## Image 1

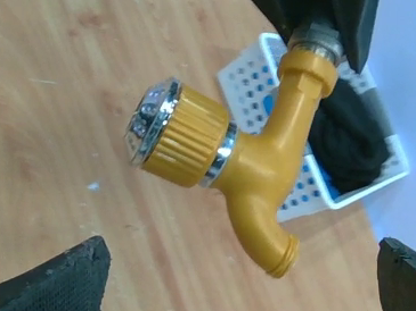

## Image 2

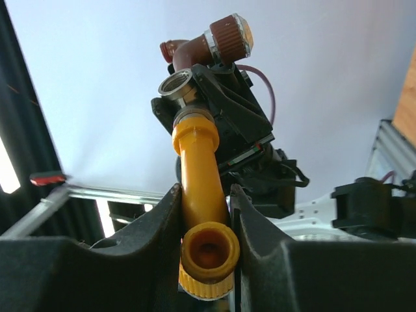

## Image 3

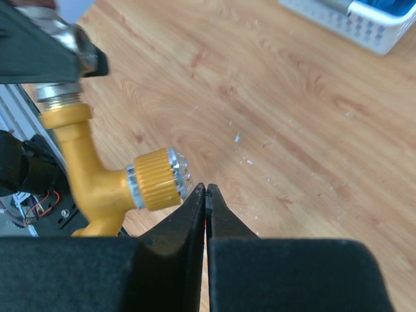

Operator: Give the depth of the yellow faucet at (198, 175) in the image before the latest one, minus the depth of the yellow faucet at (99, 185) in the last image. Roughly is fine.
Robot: -0.04 m
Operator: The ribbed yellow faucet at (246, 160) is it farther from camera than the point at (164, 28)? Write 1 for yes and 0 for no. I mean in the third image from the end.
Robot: 0
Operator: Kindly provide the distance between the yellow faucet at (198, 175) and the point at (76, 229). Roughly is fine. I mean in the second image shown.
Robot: approx. 2.97 m
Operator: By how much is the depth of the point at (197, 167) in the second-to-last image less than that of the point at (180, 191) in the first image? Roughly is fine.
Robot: 0.34 m
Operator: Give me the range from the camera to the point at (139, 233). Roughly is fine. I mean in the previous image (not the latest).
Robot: approx. 0.08 m
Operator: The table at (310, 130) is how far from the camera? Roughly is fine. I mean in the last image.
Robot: approx. 0.39 m
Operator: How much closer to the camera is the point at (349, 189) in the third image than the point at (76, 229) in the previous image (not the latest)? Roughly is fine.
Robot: 2.38 m
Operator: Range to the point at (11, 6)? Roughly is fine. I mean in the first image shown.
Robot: approx. 0.42 m
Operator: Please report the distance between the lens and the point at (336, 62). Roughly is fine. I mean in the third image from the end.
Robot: approx. 0.22 m
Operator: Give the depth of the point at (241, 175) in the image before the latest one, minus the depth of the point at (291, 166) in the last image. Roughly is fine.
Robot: -0.09 m
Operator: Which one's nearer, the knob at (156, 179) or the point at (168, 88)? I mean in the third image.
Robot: the knob at (156, 179)
